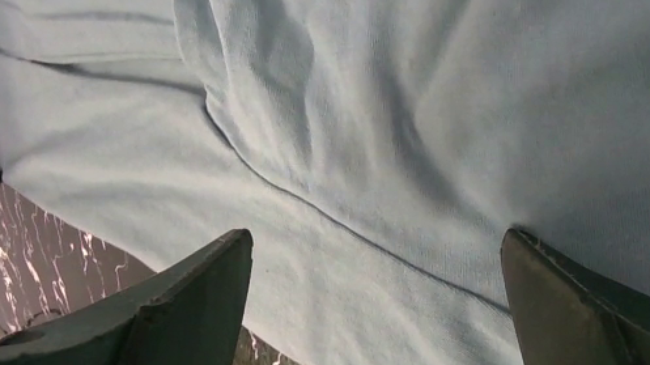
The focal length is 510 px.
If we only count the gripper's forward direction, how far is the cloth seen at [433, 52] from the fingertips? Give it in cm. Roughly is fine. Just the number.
4

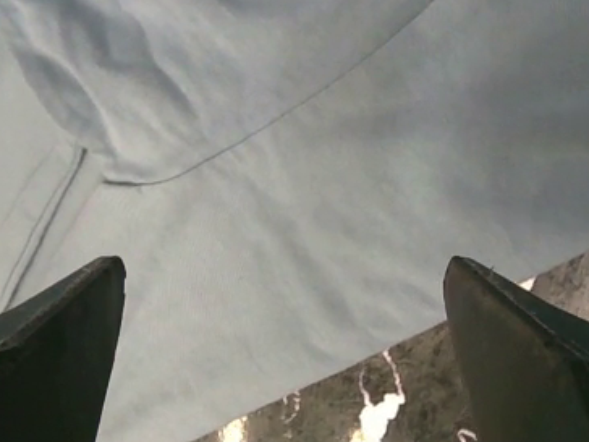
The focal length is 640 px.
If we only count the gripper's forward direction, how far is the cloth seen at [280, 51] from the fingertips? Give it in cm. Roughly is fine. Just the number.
8

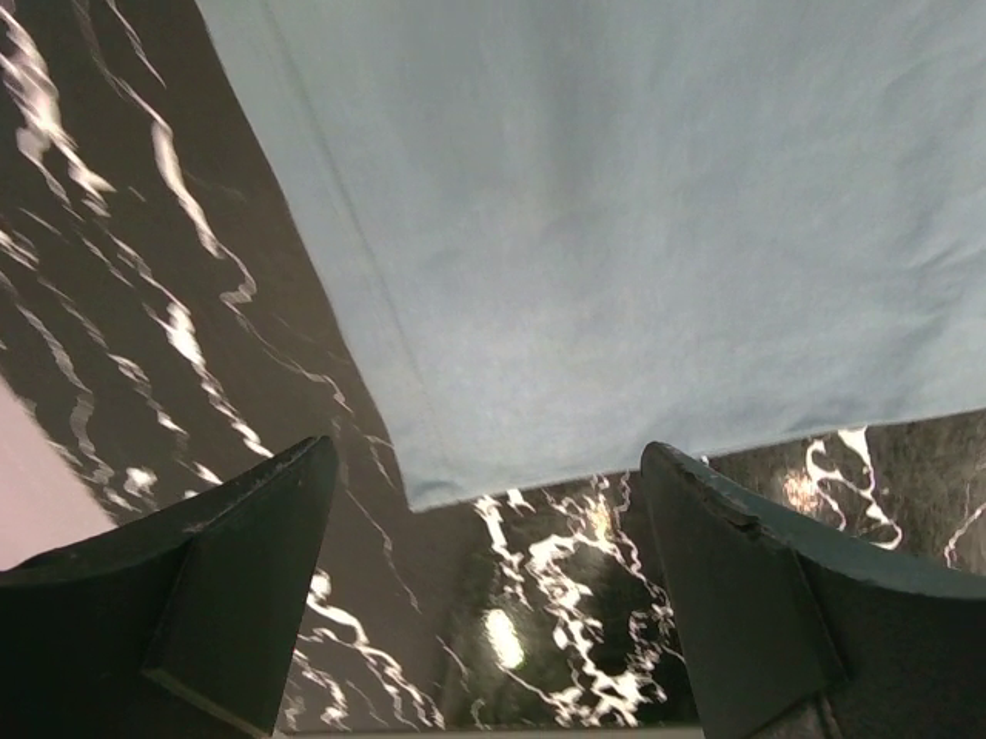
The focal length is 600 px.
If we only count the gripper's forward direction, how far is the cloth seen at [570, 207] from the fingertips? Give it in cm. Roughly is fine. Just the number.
10

